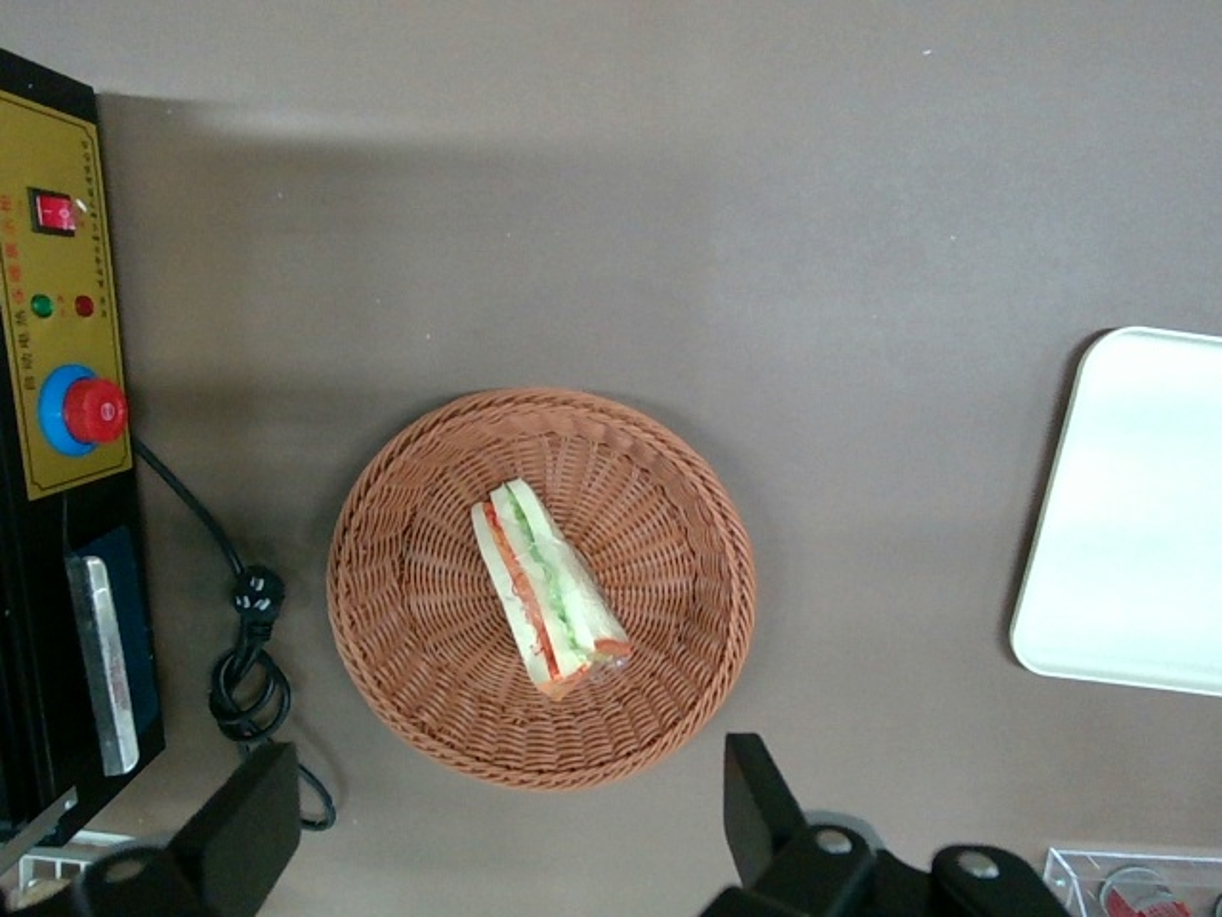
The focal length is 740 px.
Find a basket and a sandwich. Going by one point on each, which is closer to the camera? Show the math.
Basket: at (634, 497), depth: about 53.0 cm
Sandwich: at (562, 621), depth: about 44.7 cm
Depths: 44.7 < 53.0
Closer to the camera: sandwich
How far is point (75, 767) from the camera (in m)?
0.48
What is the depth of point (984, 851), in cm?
10.1
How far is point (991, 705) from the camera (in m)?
0.58
